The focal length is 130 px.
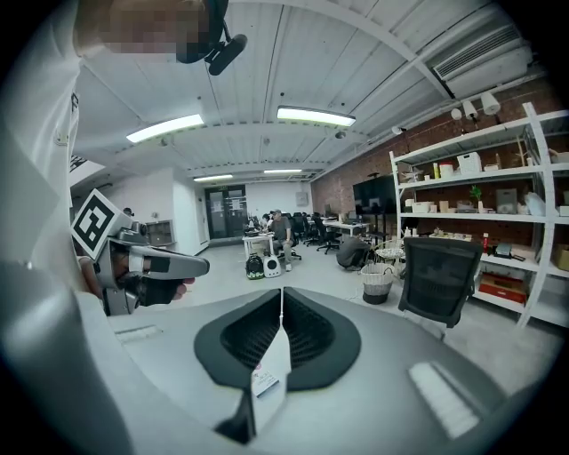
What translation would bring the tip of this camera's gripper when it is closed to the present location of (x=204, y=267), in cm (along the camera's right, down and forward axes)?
(-9.6, 0.4, 4.8)

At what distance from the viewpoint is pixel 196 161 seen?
2.942 m

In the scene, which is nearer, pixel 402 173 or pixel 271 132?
pixel 402 173

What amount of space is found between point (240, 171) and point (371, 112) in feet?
12.111

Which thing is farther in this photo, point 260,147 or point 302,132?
point 260,147

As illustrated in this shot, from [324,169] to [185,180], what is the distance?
4356 millimetres

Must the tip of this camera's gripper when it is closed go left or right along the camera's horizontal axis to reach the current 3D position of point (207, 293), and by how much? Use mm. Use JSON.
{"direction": "left", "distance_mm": 1173}

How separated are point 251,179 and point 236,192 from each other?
68.6 centimetres

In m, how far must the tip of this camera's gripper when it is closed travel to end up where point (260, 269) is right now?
2.319

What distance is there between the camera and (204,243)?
14.617 feet

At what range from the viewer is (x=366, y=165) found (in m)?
2.655

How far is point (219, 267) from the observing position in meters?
2.856

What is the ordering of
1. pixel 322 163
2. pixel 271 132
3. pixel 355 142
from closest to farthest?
pixel 271 132, pixel 355 142, pixel 322 163

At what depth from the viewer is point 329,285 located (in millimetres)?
1823

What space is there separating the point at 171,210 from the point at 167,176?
2.905 feet

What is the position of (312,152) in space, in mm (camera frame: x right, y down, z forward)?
(767, -1904, 3286)

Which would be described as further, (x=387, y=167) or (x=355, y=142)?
(x=355, y=142)

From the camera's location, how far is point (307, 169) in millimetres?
4228

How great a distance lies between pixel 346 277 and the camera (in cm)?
196.3

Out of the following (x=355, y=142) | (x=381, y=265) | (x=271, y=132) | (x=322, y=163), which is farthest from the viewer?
(x=322, y=163)

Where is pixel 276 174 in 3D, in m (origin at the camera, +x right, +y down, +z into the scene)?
(-0.226, -1.664, 4.369)

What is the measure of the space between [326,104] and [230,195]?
153.87 inches

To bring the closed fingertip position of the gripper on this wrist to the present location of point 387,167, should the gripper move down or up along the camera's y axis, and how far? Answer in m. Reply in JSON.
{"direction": "up", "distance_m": 1.167}

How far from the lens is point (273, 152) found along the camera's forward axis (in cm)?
320.3

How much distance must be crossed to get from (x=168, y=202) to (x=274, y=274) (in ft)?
10.171

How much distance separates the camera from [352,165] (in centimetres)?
309.9

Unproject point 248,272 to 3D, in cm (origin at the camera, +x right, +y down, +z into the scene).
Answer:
(-61.5, 84.9, 223.4)
